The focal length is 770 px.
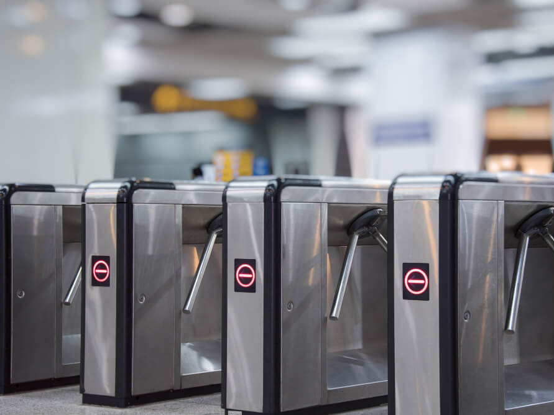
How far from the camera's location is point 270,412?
3008 millimetres

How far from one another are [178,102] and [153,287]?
3.44m

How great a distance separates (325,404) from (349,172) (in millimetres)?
3111

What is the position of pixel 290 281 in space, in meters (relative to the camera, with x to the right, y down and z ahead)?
(0.05, 0.29, 3.07)

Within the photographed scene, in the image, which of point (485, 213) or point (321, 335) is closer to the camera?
point (485, 213)

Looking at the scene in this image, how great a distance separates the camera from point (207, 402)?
141 inches

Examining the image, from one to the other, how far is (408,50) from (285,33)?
41.4 inches

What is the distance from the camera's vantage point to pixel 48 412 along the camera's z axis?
338 centimetres

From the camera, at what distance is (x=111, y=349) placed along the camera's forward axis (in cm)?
343

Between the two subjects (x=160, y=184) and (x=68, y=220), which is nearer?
(x=160, y=184)

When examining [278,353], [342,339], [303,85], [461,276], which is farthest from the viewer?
[303,85]

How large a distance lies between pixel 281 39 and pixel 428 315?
4.29 metres

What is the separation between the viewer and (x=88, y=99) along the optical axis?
6.50 meters

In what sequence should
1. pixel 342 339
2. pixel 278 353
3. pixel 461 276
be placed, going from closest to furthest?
pixel 461 276
pixel 278 353
pixel 342 339

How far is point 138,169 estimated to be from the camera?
669cm

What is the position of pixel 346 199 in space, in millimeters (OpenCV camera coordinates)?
(294, -35, 3247)

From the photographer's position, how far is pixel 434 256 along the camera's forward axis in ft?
8.23

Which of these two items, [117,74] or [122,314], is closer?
[122,314]

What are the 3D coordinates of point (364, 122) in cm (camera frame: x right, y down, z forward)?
(69, -67, 605)

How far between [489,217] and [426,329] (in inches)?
17.3

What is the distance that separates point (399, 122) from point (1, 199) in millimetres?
3220

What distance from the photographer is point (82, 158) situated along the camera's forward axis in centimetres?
632

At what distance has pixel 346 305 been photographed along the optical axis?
12.3 feet
